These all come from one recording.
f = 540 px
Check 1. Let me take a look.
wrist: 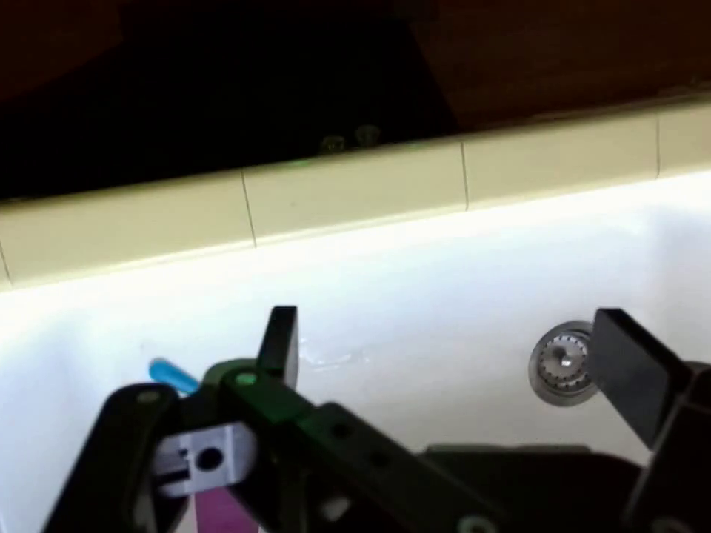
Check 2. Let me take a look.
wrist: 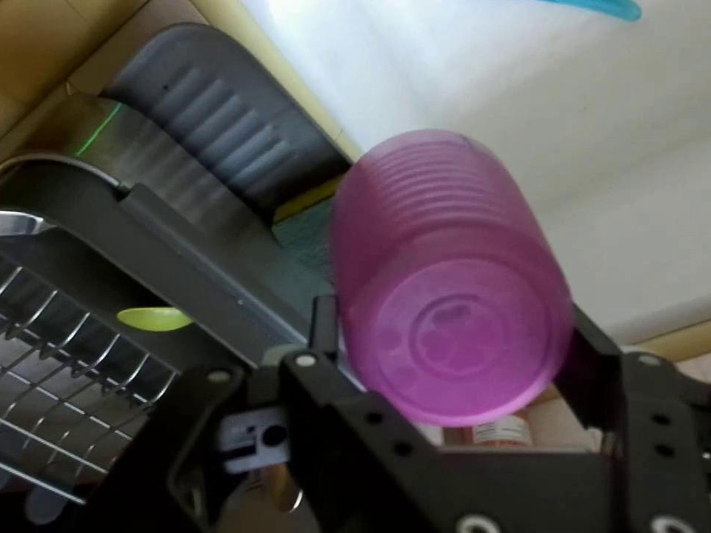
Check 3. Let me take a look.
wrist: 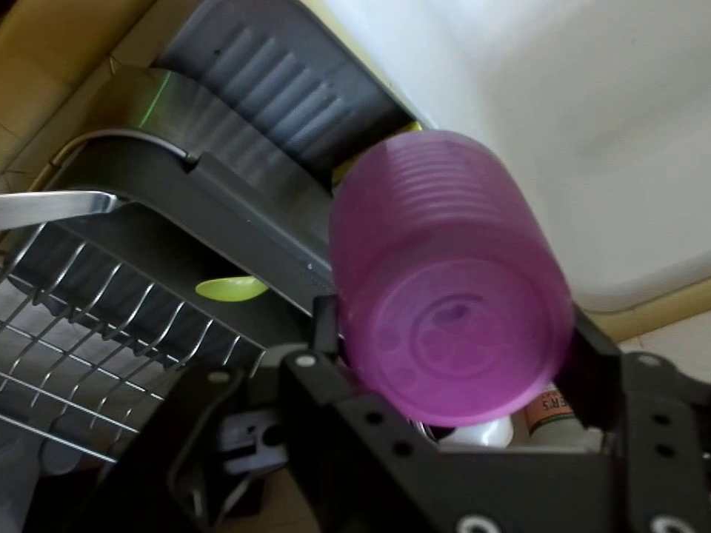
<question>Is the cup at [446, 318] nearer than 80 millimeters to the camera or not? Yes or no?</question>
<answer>No</answer>
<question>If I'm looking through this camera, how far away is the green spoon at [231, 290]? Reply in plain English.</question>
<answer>The depth of the green spoon at [231, 290] is 291 millimeters.</answer>
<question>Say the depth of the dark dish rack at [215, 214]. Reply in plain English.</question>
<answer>Measured from the camera, the dark dish rack at [215, 214] is 276 millimeters away.</answer>
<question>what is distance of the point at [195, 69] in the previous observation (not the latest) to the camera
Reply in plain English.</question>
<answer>The camera is separated from the point at [195, 69] in the previous observation (not the latest) by 311 millimeters.</answer>
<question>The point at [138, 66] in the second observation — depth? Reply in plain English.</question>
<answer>Looking through the camera, the point at [138, 66] in the second observation is about 311 millimeters away.</answer>
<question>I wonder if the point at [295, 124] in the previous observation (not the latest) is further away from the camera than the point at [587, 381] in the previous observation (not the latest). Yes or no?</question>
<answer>Yes</answer>
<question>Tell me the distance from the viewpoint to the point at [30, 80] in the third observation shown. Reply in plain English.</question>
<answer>In camera coordinates, the point at [30, 80] in the third observation shown has a depth of 372 millimeters.</answer>
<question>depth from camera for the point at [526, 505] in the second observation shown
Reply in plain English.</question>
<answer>The estimated depth of the point at [526, 505] in the second observation shown from the camera is 84 millimeters.</answer>
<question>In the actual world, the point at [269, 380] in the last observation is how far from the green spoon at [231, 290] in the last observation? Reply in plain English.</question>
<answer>The actual distance between the point at [269, 380] in the last observation and the green spoon at [231, 290] in the last observation is close to 175 millimeters.</answer>
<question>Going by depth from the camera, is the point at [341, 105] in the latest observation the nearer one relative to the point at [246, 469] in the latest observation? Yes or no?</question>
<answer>No</answer>
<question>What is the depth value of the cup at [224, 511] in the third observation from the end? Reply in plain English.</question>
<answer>The distance from the camera to the cup at [224, 511] in the third observation from the end is 538 millimeters.</answer>
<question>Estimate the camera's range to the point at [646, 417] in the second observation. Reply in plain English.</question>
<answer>From the lens, the point at [646, 417] in the second observation is about 96 millimeters away.</answer>
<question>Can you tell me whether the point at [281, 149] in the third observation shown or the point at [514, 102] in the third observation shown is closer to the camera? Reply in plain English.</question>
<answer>Of the point at [281, 149] in the third observation shown and the point at [514, 102] in the third observation shown, nearest the camera position is the point at [281, 149] in the third observation shown.</answer>
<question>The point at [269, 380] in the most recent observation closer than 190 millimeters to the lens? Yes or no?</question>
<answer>Yes</answer>
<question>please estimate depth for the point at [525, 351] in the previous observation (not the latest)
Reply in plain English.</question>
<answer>Along the camera's viewing axis, the point at [525, 351] in the previous observation (not the latest) is 147 millimeters out.</answer>
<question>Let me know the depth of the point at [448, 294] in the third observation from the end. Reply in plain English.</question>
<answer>The point at [448, 294] in the third observation from the end sits 613 millimeters from the camera.</answer>
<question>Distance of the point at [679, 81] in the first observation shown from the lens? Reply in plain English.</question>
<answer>From the lens, the point at [679, 81] in the first observation shown is about 1472 millimeters away.</answer>
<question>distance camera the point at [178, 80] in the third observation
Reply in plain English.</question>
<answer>The range from the camera to the point at [178, 80] in the third observation is 311 millimeters.</answer>
